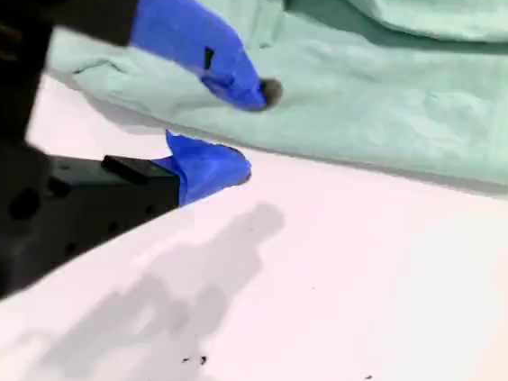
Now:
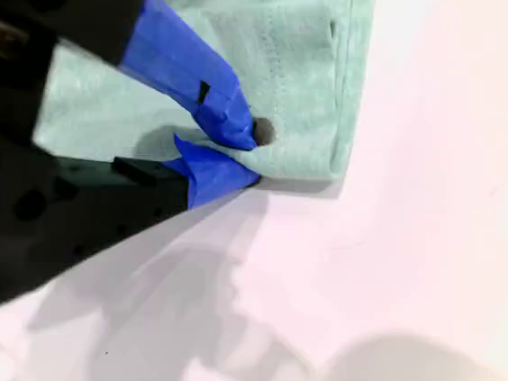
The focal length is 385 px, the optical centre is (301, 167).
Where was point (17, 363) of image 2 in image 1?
[164, 292]
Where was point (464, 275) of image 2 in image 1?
out of view
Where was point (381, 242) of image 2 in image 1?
out of view
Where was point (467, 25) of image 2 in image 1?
out of view
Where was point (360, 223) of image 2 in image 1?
[502, 239]
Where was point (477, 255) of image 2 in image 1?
out of view
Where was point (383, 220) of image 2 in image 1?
out of view
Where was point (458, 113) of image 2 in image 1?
out of view
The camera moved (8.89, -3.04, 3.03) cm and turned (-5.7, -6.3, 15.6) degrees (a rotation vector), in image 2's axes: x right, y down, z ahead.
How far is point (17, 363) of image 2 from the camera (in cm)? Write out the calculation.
In image 1: (164, 292)
Lens distortion: too large to triangulate
Depth ≈ 16.2 cm
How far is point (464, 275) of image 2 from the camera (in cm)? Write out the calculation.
In image 1: out of view, so can't triangulate
Depth ≈ 11.6 cm
